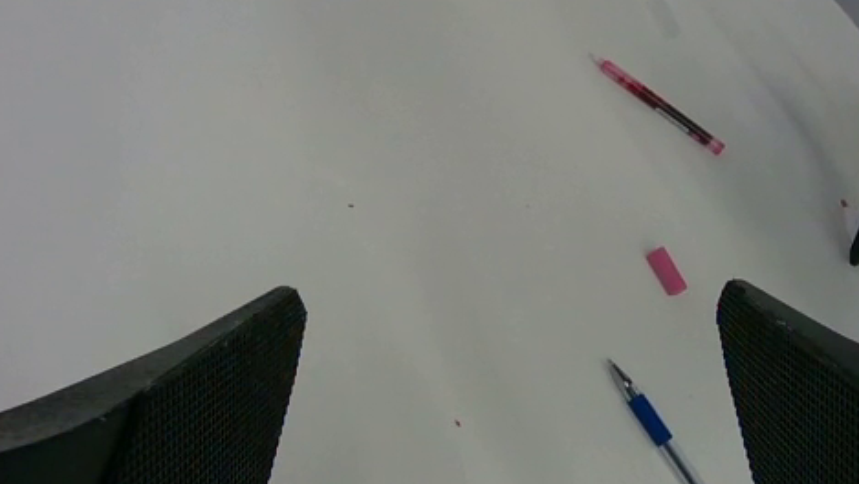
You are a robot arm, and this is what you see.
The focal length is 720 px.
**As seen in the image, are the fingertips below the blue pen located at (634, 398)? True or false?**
False.

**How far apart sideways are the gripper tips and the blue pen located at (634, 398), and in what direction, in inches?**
Estimate: 2.8 inches right.

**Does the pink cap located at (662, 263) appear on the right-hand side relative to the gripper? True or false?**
True.

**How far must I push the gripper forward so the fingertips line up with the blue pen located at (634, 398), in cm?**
9.4 centimetres in the pointing direction.

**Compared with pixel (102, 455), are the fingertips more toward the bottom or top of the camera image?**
The fingertips are closer to the top edge than pixel (102, 455).

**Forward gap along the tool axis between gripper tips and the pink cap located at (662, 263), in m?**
0.187 metres forward.

